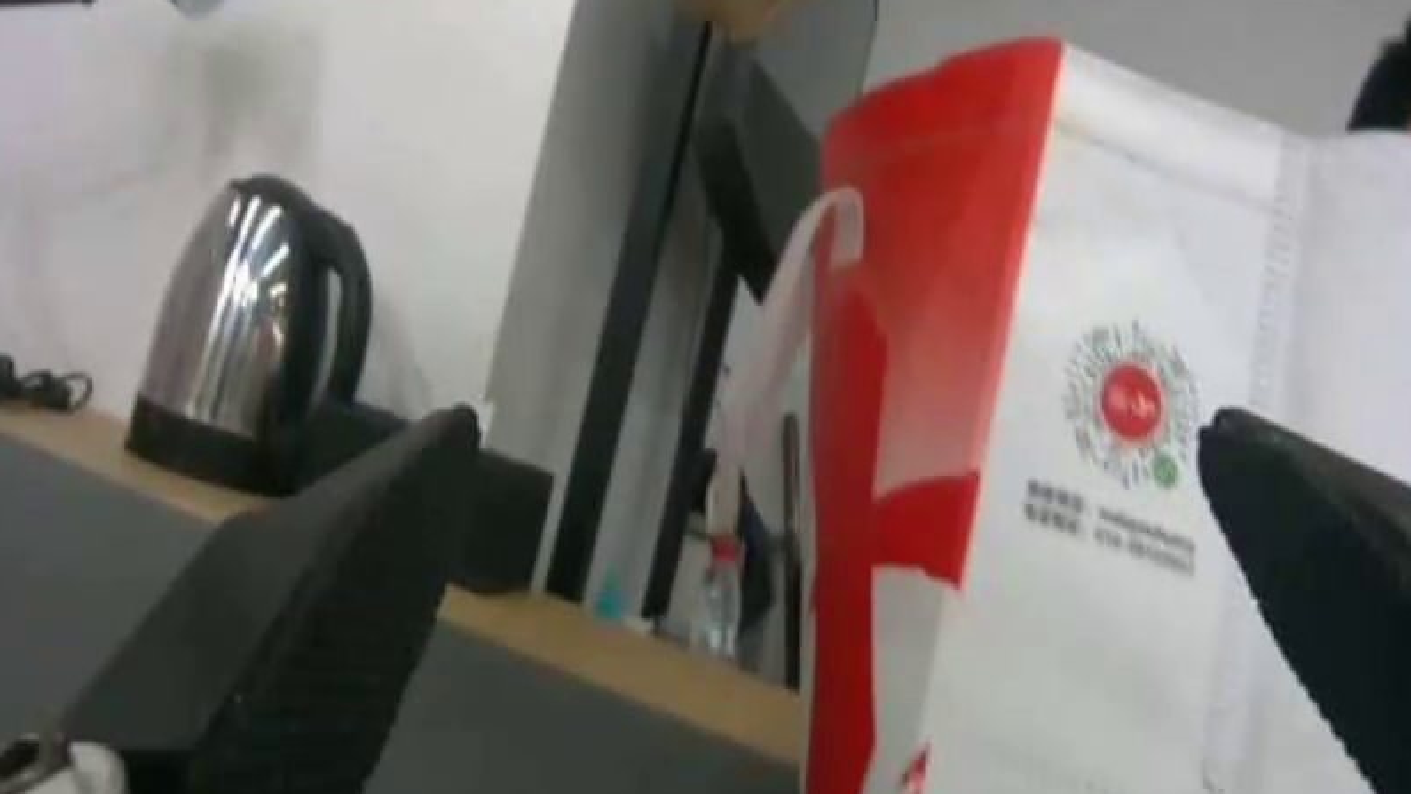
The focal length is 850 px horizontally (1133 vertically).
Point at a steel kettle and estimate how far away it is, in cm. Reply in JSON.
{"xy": [228, 395], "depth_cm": 82.5}
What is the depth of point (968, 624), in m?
0.314
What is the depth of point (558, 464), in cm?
117.2
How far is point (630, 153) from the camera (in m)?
1.191
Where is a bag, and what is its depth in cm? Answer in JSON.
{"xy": [1062, 258], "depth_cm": 31.4}
